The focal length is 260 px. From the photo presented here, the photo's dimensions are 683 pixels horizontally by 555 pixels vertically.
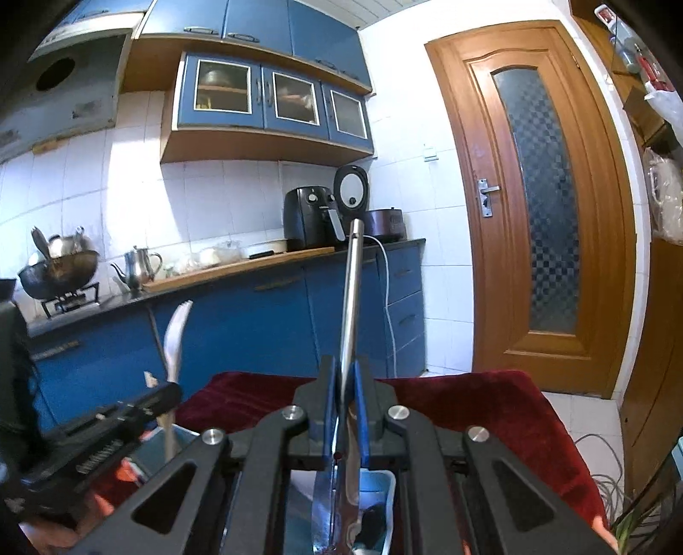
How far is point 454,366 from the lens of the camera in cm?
136.3

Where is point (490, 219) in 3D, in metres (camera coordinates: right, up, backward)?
(0.683, 0.354, -1.028)

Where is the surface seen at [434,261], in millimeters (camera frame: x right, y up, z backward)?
(487, 184, -1318)

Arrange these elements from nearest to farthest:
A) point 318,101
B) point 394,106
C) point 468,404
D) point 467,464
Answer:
point 467,464 < point 468,404 < point 318,101 < point 394,106

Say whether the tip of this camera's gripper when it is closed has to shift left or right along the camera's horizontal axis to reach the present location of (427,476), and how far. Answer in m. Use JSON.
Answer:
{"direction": "right", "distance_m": 0.021}

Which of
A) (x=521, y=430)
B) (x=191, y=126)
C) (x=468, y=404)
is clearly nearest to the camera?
(x=521, y=430)

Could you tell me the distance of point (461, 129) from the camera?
982 millimetres

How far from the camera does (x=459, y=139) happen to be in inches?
39.65

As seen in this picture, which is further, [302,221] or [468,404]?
[302,221]

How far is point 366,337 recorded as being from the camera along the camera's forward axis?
1059 mm

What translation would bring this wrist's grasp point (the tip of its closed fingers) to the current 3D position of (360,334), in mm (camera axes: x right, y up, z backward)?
(69, -113, -899)

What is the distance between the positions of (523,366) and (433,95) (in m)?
1.475

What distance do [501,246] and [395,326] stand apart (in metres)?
0.636

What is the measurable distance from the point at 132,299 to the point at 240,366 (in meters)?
0.340

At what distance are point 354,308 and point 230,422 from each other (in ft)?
1.058

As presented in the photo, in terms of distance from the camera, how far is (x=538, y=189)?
0.838m

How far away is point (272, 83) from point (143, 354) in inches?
45.21

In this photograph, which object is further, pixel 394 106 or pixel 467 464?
pixel 394 106

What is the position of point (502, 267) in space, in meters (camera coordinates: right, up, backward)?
(0.742, 0.134, -1.048)

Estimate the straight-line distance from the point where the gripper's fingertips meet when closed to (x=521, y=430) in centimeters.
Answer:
25.6

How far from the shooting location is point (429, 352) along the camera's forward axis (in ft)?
4.801

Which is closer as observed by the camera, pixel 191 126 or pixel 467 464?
pixel 467 464

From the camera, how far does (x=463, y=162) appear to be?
103.6 centimetres

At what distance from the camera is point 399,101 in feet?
3.790

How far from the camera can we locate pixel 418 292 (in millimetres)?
1353

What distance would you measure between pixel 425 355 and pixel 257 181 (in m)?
1.348

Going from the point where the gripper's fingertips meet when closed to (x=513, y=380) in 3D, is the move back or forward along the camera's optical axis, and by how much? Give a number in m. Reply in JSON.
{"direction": "forward", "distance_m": 0.194}
